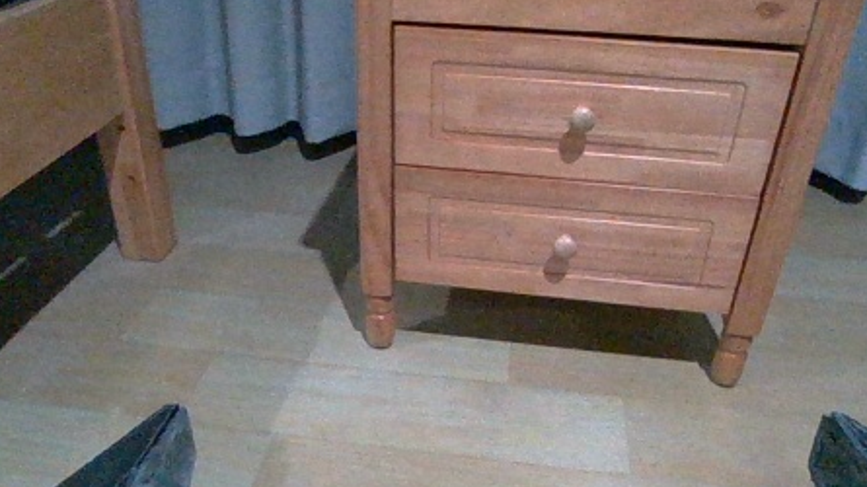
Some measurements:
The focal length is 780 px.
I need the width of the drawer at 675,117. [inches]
5.4 in
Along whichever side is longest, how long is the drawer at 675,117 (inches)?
14.4 in
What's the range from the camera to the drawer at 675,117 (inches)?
28.9 in
